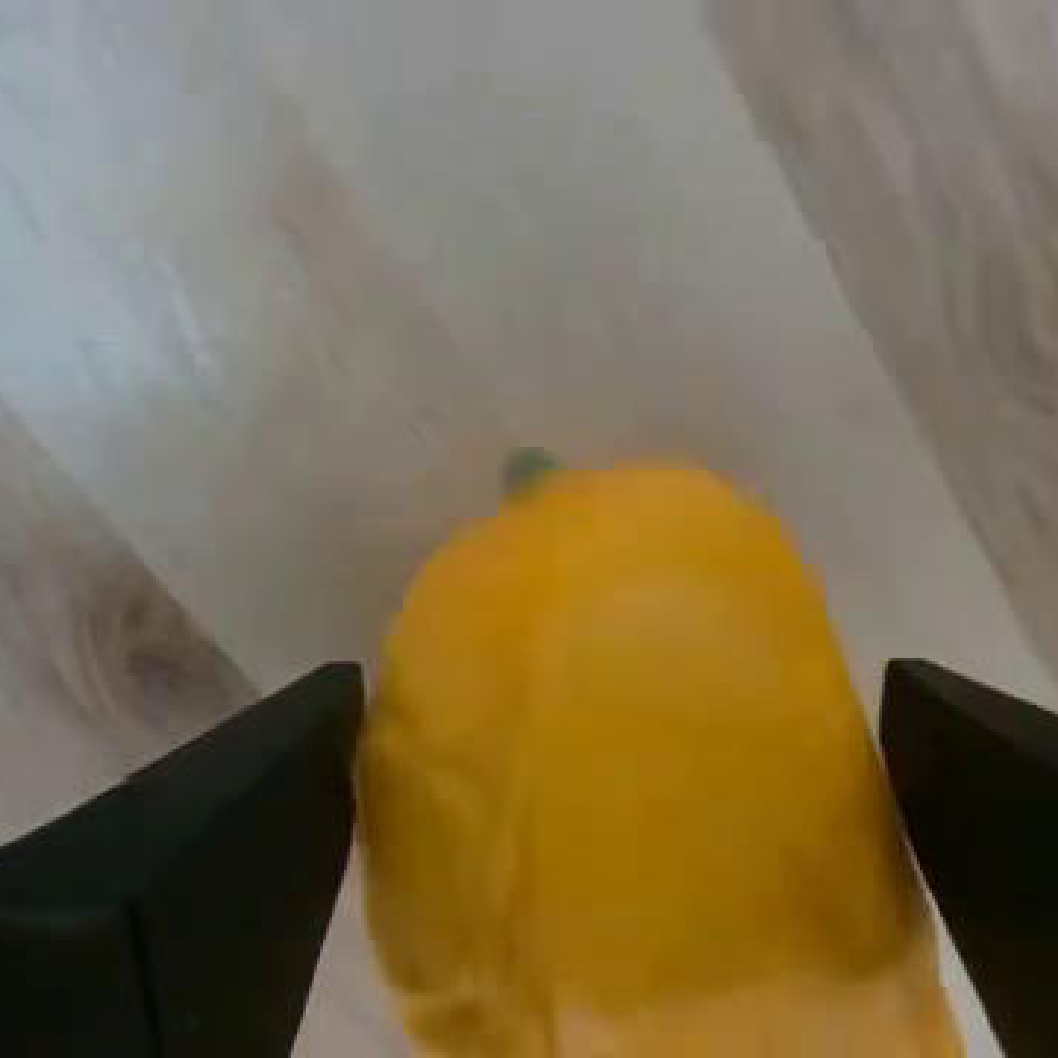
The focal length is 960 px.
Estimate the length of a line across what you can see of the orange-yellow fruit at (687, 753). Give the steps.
True size ≈ 5.3 cm
Edge pixels: (357, 753), (877, 753)
Apparent size = 877 - 357 = 520 px
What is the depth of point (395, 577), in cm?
12.0
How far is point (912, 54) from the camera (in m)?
0.12
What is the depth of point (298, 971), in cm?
8.5
